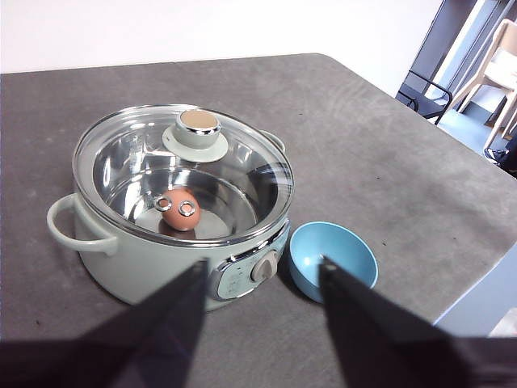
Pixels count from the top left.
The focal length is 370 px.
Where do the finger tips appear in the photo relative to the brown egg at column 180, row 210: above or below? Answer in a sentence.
In the photo, the finger tips are below the brown egg at column 180, row 210.
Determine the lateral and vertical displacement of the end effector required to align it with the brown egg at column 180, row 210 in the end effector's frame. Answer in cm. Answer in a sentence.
Move 9.9 centimetres left and 9.8 centimetres down.
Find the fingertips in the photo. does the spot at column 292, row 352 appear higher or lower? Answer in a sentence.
In the photo, the spot at column 292, row 352 appears lower than the fingertips.
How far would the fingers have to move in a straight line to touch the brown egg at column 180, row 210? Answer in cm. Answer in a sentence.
It measures 31.6 centimetres.
